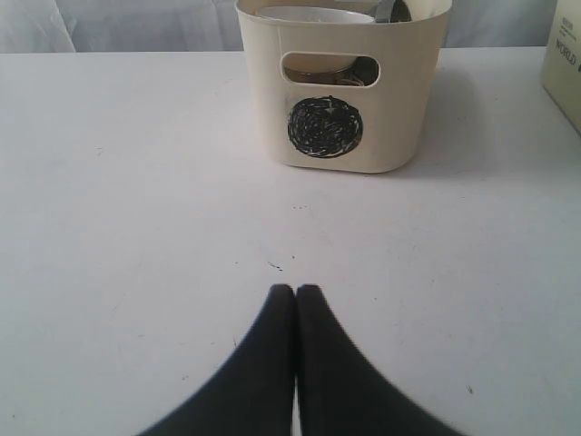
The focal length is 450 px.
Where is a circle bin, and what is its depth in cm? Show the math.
Position in the image: (359, 129)
Edge pixels: (251, 86), (430, 86)
Size in the image = 430 − 251 = 179 px
Actual size ≈ 15.1 cm
Depth = focal length × actual size ÷ size in the image = 450 × 15.1 ÷ 179 = 38.0 cm
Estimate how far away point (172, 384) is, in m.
0.265
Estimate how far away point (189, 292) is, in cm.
31.9
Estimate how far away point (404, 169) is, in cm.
42.7
